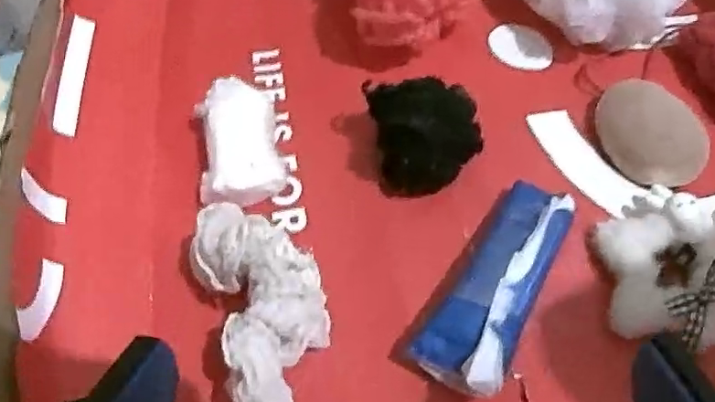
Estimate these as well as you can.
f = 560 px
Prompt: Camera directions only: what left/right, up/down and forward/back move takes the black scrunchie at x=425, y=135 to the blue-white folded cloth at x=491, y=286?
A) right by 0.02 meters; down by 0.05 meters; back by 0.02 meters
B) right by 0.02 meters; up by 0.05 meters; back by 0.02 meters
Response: A

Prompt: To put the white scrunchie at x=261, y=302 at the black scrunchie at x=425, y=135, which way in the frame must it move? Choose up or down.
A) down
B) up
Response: B

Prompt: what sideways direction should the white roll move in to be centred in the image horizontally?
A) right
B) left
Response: A

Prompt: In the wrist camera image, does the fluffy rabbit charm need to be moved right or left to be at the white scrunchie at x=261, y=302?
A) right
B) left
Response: B

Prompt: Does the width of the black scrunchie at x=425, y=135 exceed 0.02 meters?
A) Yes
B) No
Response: A

